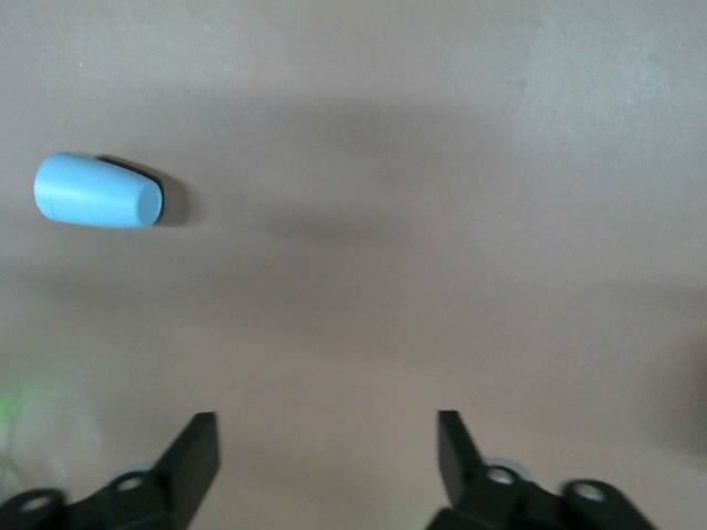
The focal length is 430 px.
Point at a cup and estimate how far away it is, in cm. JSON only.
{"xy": [97, 192], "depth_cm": 44.6}
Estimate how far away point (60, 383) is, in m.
0.669
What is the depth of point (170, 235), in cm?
51.6
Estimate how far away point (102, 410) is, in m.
0.665
